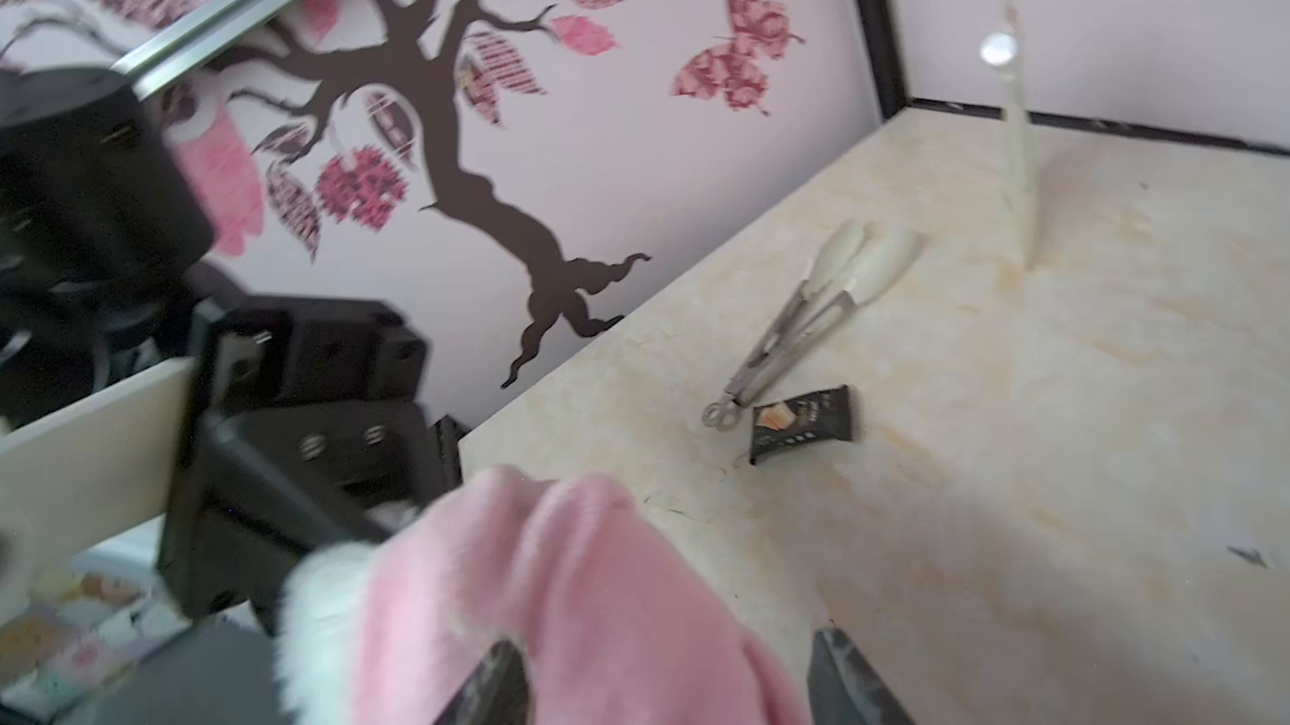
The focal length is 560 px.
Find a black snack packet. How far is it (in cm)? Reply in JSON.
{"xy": [815, 416], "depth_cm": 43.7}
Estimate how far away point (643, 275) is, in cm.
76.5
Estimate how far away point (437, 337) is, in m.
0.69
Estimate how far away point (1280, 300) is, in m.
0.35
